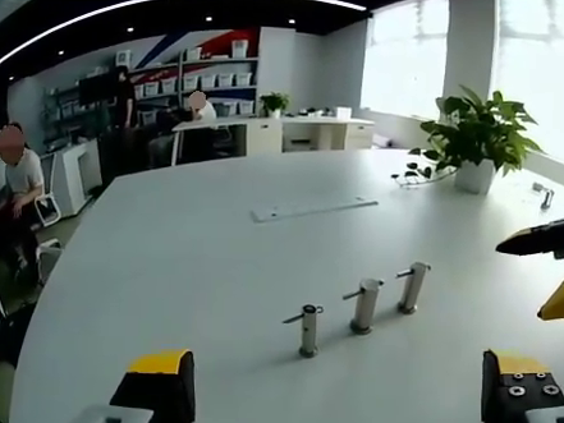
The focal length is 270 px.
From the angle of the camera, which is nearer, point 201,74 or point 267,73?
point 201,74

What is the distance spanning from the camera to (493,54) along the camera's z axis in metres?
1.718

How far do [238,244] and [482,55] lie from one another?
295.9 cm

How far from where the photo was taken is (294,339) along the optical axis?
0.270m

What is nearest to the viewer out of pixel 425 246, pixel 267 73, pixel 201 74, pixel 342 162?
pixel 425 246

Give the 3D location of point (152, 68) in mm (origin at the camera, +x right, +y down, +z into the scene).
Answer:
(-2736, -2895, 4506)

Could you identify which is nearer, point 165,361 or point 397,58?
point 165,361

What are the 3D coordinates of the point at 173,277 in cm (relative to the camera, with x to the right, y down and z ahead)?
(-16.5, 9.4, 37.4)

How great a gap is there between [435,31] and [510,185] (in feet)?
9.544

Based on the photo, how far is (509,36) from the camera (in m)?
1.519

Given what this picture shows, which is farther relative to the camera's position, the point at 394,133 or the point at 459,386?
the point at 394,133

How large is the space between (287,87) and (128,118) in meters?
3.321

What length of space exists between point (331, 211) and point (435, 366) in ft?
1.325

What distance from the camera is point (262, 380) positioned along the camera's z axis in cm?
22.2

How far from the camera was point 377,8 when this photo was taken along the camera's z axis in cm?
340.1

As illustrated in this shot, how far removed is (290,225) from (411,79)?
3637mm

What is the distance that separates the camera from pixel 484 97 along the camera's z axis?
1.961 meters

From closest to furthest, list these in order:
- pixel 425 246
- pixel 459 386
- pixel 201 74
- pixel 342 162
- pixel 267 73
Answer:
pixel 459 386 < pixel 425 246 < pixel 342 162 < pixel 201 74 < pixel 267 73

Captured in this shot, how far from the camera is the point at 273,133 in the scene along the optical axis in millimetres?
3023

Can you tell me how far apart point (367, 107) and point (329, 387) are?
4.646 m

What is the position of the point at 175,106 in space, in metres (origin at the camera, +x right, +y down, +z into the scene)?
(-2.131, -2.040, 4.744)

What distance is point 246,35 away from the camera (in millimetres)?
4911

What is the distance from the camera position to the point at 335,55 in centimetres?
491.6
